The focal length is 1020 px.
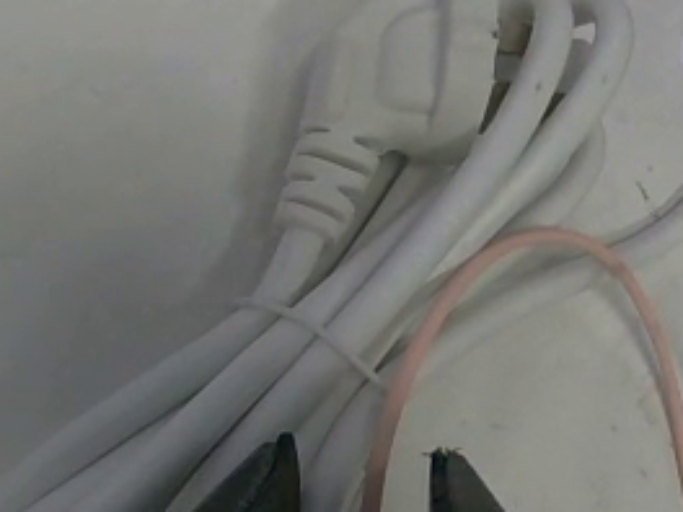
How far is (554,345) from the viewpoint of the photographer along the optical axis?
0.715 feet

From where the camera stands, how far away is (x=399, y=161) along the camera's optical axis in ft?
0.595

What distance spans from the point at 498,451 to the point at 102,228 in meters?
0.090

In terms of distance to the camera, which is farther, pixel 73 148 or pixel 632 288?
pixel 632 288

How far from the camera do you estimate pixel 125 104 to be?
0.596ft

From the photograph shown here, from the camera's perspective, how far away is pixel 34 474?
0.154m

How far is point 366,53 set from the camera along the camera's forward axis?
176mm

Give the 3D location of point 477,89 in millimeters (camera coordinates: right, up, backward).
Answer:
(23, 28, -173)

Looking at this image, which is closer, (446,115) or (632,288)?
(446,115)

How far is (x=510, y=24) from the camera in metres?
0.189

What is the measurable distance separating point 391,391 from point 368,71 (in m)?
0.055

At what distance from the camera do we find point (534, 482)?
208 mm

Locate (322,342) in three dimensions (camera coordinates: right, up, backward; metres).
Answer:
(-0.003, -0.014, -0.163)

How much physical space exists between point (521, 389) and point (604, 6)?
0.256 ft

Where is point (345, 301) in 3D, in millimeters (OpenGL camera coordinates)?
(1, -8, -168)

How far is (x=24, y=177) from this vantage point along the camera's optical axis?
0.170m

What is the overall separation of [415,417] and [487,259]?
0.035m

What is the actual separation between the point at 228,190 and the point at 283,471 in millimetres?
68

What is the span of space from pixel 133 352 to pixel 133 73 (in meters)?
0.050

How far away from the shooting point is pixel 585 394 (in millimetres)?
220
